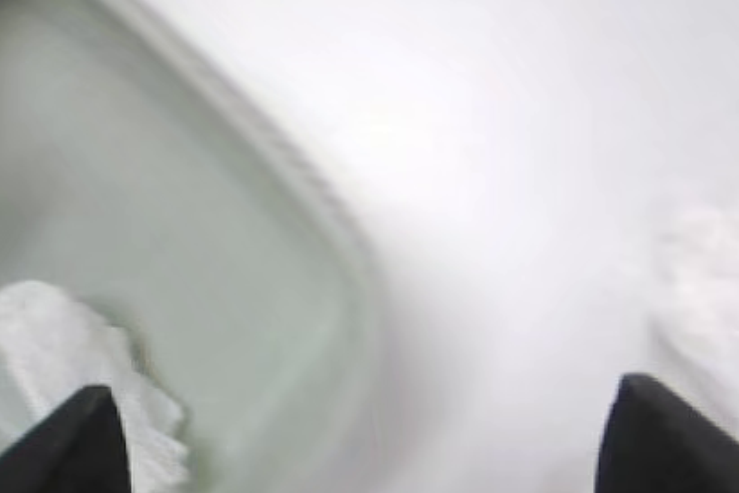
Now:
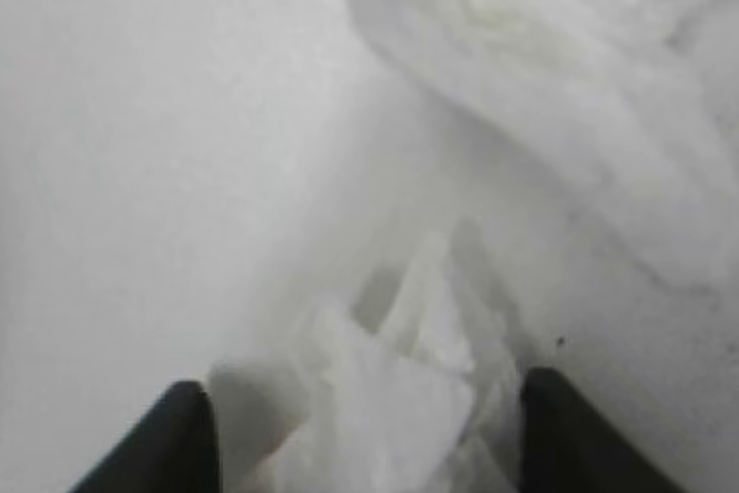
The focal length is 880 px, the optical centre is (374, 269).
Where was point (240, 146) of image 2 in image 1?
[634, 357]
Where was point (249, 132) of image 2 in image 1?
[640, 352]
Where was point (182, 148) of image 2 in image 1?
[609, 352]
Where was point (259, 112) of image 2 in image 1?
[647, 345]
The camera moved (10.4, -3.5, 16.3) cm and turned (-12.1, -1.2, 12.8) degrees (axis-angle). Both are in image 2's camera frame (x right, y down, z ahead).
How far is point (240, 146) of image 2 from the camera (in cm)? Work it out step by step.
In image 1: (634, 357)
Lens distortion: small
Without the rotation = (634, 357) rotated by (12.1, 1.2, -12.8) degrees = (649, 109)
Parallax in x = 649 - 240 = 409 px
Pixels from centre = 649 - 374 = 275 px
Depth = (focal length * move right - pixels from centre * move ahead) / parallax = (880 * 10.4 - 275 * 16.3) / 409 = (9152 - 4482.5) / 409 = 4669.5 / 409 = 11.4 cm
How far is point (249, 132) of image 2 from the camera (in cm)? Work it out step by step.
In image 1: (640, 352)
Lens distortion: small
Without the rotation = (640, 352) rotated by (12.1, 1.2, -12.8) degrees = (654, 103)
Parallax in x = 654 - 249 = 405 px
Pixels from centre = 654 - 374 = 280 px
Depth = (focal length * move right - pixels from centre * move ahead) / parallax = (880 * 10.4 - 280 * 16.3) / 405 = (9152 - 4564) / 405 = 4588 / 405 = 11.3 cm
